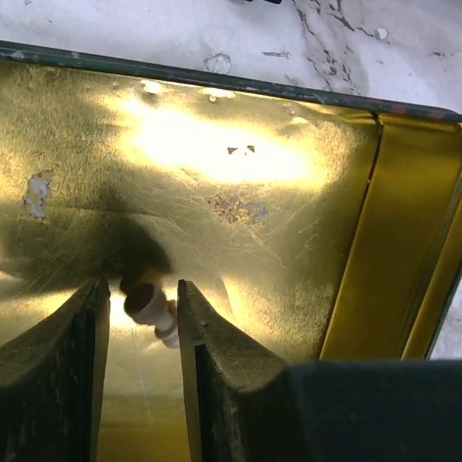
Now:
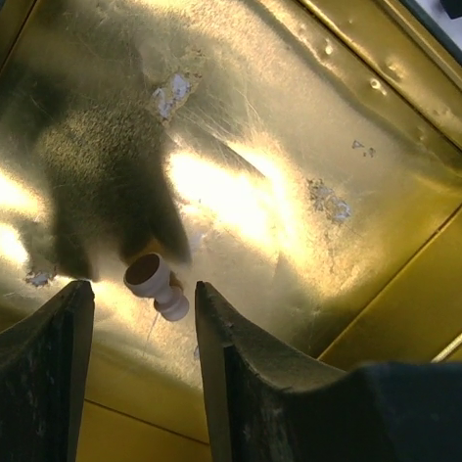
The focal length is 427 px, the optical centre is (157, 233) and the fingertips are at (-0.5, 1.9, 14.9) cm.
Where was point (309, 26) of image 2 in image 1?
[122, 81]
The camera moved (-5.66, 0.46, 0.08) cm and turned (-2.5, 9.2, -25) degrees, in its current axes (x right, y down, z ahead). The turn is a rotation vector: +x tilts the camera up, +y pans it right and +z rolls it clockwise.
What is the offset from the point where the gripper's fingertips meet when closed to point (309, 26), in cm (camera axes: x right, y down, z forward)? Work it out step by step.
Same point in image 1: (122, 81)
Lens distortion: small
Without the rotation = (122, 81) rotated by (2.5, -9.2, 25) degrees = (127, 42)
Parallax in x = 127 − 309 = -182 px
Pixels from centre = 127 − 157 = -30 px
Depth = (focal length × move right − pixels from centre × move ahead) ÷ parallax = (427 × (-5.66) − (-30) × 0.08) ÷ (-182) = (-2416.82 − (-2.4)) ÷ (-182) = -2414.42 ÷ (-182) = 13.3 cm
Right of the camera = (x − centre x) × depth ÷ focal length = (309 − 157) × 13.3 ÷ 427 = 4.7 cm
Down from the camera = (y − centre y) × depth ÷ focal length = (26 − 233) × 13.3 ÷ 427 = -6.4 cm
From the fingertips = (right, down, depth) − fingertips = (4.7, -6.4, 13.3) − (-0.5, 1.9, 14.9) = (5.2, -8.3, -1.6) cm
Between the fingers? no
